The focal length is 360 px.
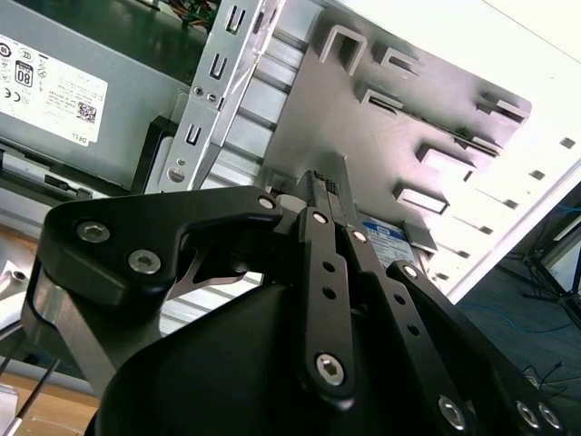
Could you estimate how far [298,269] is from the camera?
95 millimetres

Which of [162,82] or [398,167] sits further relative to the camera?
[398,167]

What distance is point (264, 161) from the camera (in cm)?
37.6

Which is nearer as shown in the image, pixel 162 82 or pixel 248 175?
pixel 162 82

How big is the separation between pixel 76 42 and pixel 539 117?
38.7cm

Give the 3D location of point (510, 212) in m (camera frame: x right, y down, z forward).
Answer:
(0.249, -0.004, 0.402)

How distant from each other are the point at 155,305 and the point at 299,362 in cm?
3.1

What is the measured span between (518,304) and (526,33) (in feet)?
5.26

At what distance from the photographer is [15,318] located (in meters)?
0.43

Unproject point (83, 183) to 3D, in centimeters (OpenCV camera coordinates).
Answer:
(-12.3, -1.9, 21.2)

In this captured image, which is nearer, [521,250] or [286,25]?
[286,25]

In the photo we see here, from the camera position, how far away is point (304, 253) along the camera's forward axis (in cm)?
9.6

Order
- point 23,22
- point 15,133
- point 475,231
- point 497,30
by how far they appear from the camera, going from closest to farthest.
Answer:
point 23,22, point 15,133, point 497,30, point 475,231

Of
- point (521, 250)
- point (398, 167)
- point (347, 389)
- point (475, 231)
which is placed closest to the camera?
point (347, 389)

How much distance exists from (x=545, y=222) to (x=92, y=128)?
4.909 feet

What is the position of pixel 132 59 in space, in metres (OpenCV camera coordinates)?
(-0.081, -0.080, 0.183)

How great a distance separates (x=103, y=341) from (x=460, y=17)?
35.3 cm

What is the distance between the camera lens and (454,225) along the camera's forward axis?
1.357 feet

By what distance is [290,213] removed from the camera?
127 millimetres

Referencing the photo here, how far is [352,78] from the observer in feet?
1.08

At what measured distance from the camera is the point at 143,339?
0.07 meters

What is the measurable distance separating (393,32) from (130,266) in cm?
31.8

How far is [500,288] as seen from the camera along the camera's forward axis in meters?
1.52
